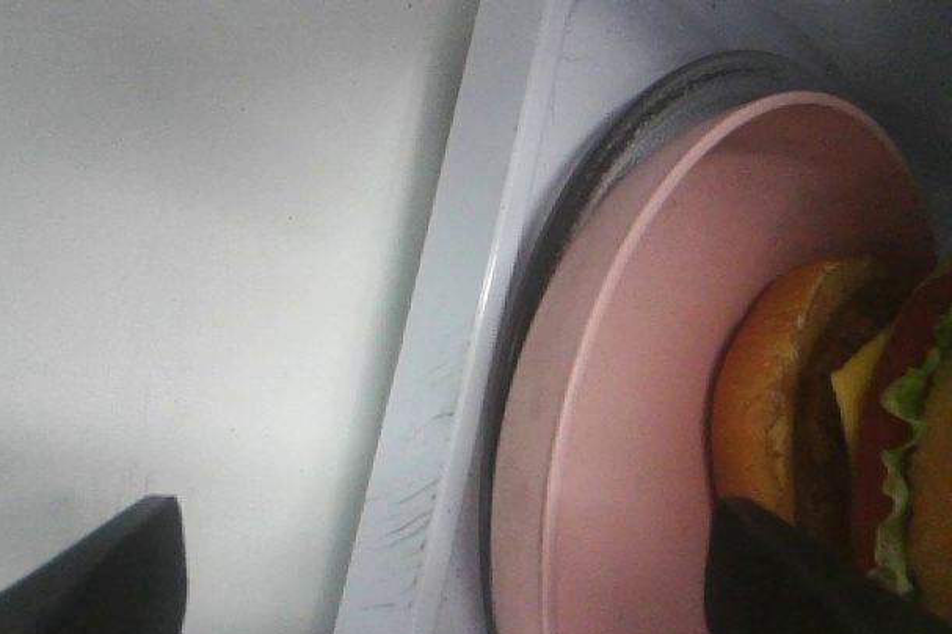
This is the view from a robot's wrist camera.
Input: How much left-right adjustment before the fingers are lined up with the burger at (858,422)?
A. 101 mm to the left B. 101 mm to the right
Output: B.
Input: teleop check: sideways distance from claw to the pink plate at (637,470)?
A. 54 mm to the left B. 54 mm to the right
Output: B.
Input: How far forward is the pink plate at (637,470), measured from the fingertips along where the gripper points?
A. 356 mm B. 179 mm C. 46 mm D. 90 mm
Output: D.
